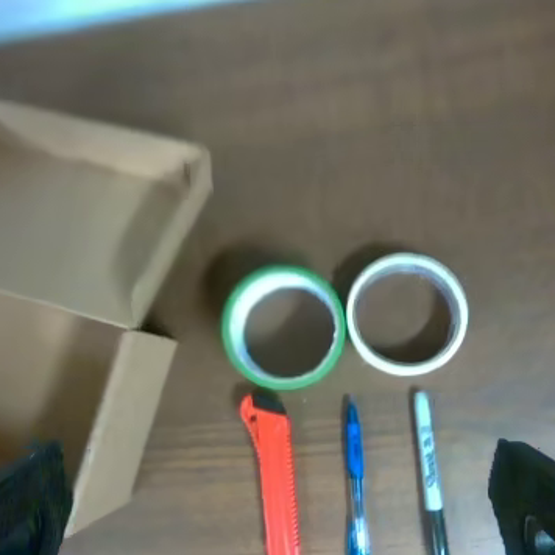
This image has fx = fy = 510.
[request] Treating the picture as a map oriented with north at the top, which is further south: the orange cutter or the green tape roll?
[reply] the orange cutter
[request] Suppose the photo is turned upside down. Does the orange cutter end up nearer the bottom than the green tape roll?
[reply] no
